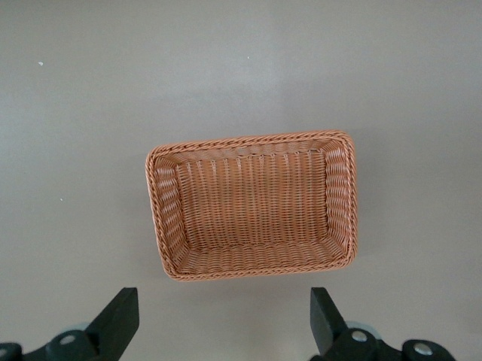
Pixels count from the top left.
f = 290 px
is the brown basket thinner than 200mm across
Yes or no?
no

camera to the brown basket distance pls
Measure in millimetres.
469mm

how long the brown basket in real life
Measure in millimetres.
343mm

